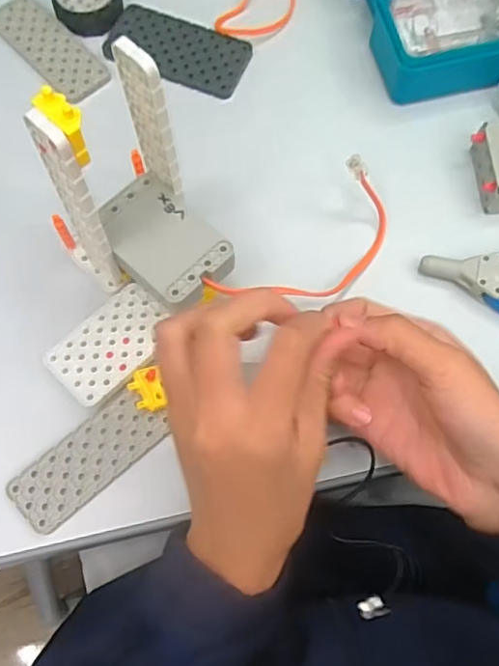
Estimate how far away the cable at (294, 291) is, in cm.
35.7
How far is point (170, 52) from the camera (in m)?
0.409
